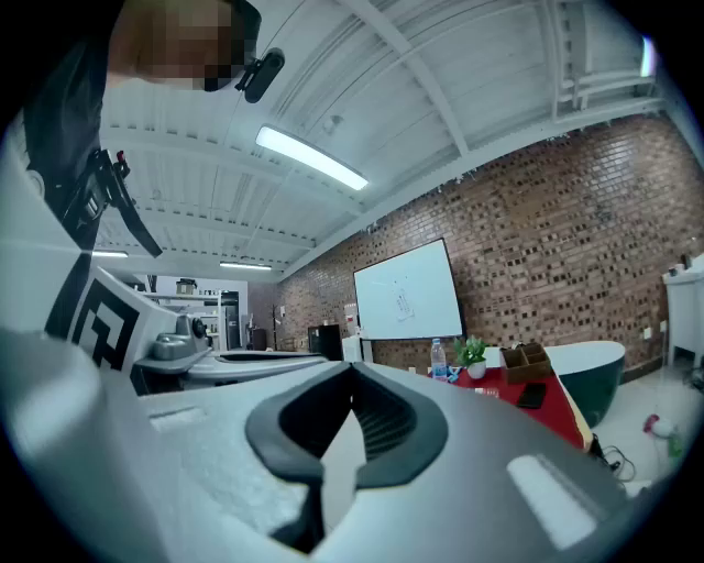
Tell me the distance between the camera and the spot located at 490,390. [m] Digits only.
0.46

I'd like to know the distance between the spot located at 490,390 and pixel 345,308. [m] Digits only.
2.01

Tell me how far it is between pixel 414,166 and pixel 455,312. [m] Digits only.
1.94

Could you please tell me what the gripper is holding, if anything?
Nothing; it appears empty.

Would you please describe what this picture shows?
A fisheye view past a gripper shows a room with a brick wall, a whiteboard, a white ceiling with lights, a red-topped table holding a bottle, a potted plant and a brown organizer, a green and white bathtub, and part of a person at the upper left.

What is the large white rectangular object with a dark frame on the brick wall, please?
It is a whiteboard.

